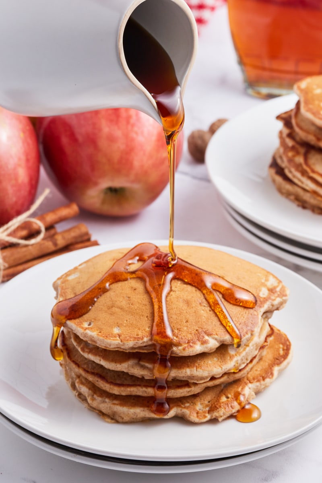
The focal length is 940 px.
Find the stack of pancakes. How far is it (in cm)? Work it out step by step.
Pixel: (196, 342)
Edge pixels: (61, 348), (285, 336)
Size in pixels = sqrt((285 - 61)^2 + (348 - 336)^2) = 224 px
Physical size ≈ 10.1 cm
Depth = focal length * physical size / size in pixels = 940 * 10.1 / 224 = 42.4 cm
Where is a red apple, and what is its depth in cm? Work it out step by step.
Pixel: (106, 158)
Edge pixels: (39, 142), (168, 173)
Size in pixels = sqrt((168 - 39)^2 + (173 - 142)^2) = 133 px
Physical size ≈ 8.6 cm
Depth = focal length * physical size / size in pixels = 940 * 8.6 / 133 = 60.8 cm
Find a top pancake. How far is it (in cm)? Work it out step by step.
Pixel: (183, 304)
Edge pixels: (57, 300), (287, 296)
Size in pixels = sqrt((287 - 57)^2 + (300 - 296)^2) = 230 px
Physical size ≈ 10.4 cm
Depth = focal length * physical size / size in pixels = 940 * 10.4 / 230 = 42.5 cm
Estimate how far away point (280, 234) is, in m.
0.553
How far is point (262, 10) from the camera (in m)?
0.714
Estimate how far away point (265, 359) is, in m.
0.448
